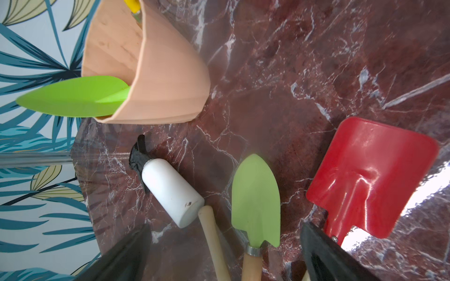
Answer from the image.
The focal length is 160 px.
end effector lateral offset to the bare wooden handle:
1.7 cm to the left
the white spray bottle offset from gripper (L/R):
7.9 cm to the left
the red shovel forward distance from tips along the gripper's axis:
5.0 cm
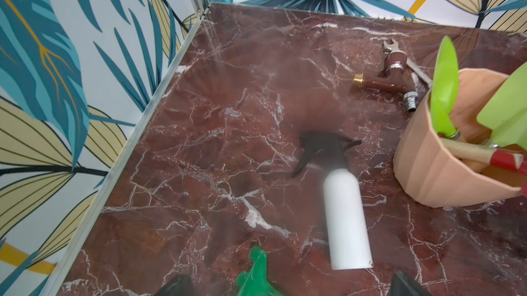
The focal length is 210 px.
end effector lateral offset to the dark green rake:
4.2 cm to the left
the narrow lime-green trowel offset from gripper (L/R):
16.9 cm to the right
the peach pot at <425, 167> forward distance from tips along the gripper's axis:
14.4 cm
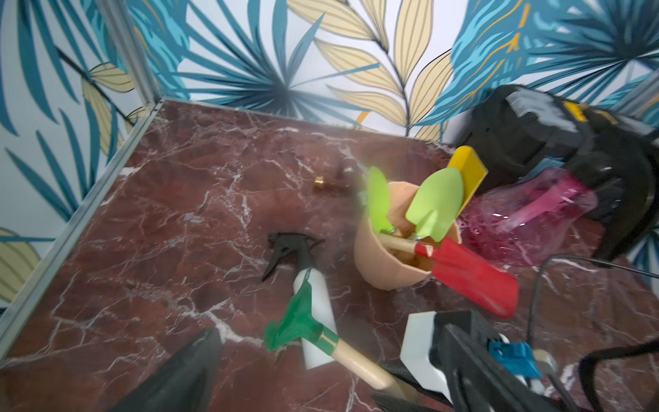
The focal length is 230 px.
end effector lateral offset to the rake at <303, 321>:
2.5 cm to the left
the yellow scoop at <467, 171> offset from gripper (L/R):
18.1 cm to the right
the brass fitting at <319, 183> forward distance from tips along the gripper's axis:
36.8 cm
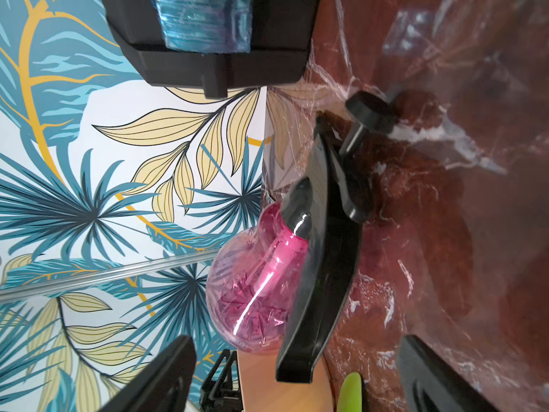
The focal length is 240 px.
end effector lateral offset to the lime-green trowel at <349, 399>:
6.0 cm to the right
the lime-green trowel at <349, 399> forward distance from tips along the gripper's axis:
9.1 cm
